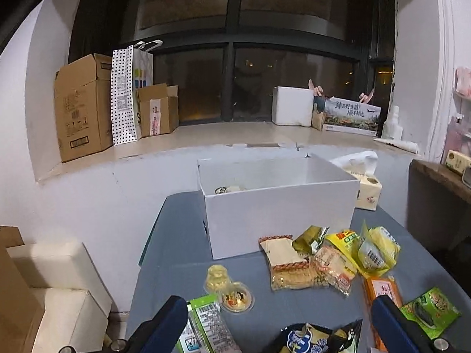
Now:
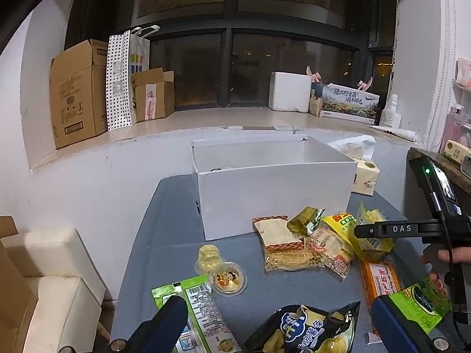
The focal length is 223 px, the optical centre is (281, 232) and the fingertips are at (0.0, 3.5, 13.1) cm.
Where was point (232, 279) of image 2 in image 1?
[240, 298]
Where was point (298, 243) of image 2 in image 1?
[303, 262]
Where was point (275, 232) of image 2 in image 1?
[281, 252]
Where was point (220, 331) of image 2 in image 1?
[230, 348]
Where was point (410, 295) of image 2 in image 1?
[411, 310]
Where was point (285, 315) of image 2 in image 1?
[291, 333]
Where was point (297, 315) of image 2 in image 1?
[302, 333]
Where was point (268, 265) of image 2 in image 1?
[274, 284]
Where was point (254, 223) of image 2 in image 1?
[260, 243]
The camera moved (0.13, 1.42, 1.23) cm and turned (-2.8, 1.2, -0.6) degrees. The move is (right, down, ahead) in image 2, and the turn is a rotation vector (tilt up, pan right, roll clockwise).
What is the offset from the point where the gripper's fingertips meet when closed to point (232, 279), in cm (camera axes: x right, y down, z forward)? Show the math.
Same point in image 1: (240, 298)
Lens distortion: small
Without the rotation = (240, 298) rotated by (2.8, -1.2, 0.6) degrees = (235, 286)
Parallax in y = 286 - 279 = 7 px, too small to triangulate
Estimated depth: about 27.0 cm
Right of the camera: about -6.1 cm
Down from the camera: about 5.9 cm
From the fingertips = (right, down, depth) - fingertips = (-6.1, 5.9, 27.0) - (0.0, 3.5, 13.1) = (-6.1, 2.4, 13.9) cm
Is that point where the fingertips would close? no
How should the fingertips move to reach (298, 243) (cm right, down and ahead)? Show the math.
Same point in image 1: (303, 262)
Lens distortion: small
Without the rotation = (303, 262) rotated by (2.8, -1.2, 0.6) degrees = (298, 251)
Parallax in y = 251 - 243 = 8 px, too small to triangulate
Estimated depth: about 32.7 cm
Right of the camera = (x - centre x) * depth / focal length = (298 - 281) * 32.7 / 223 = 2.5 cm
Down from the camera = (y - centre y) * depth / focal length = (243 - 232) * 32.7 / 223 = 1.6 cm
From the fingertips = (right, down, depth) - fingertips = (2.5, 1.6, 32.7) - (0.0, 3.5, 13.1) = (2.5, -1.9, 19.6) cm
Is that point where the fingertips would close? no
